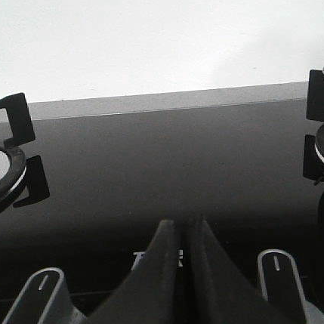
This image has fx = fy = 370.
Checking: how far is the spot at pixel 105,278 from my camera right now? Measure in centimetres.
22.4 centimetres
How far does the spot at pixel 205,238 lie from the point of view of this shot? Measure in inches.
4.0 inches
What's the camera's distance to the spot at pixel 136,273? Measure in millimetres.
85 millimetres
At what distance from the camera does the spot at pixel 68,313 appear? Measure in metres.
0.164 metres
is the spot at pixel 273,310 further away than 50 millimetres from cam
Yes
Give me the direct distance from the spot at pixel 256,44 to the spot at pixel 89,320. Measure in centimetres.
50.7 centimetres
